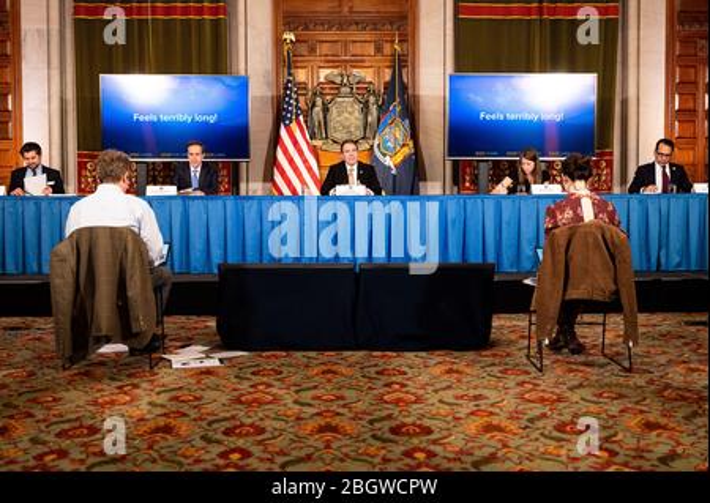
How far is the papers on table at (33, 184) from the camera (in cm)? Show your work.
Edge pixels: (23, 185), (47, 185)
True size: about 20.8 cm
Apparent size = 47 - 23 = 24 px
Focal length: about 800 px
Distance = focal length * true size / apparent size = 800 * 20.8 / 24 = 693.3 cm
